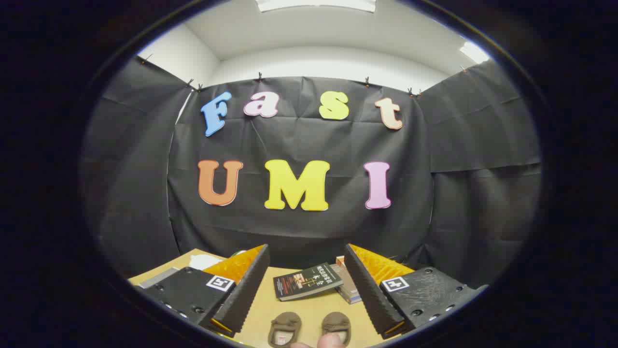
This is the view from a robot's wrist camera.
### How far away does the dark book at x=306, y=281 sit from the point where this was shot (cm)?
Approx. 49.0 cm.

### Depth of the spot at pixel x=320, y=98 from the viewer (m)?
Approx. 0.886 m.

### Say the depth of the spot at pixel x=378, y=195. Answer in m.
Approx. 0.813 m.

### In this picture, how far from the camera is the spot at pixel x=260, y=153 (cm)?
Approx. 85.2 cm.

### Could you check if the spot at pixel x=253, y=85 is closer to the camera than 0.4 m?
No.

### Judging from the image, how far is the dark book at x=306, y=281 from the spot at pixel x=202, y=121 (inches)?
Approx. 53.1 in.

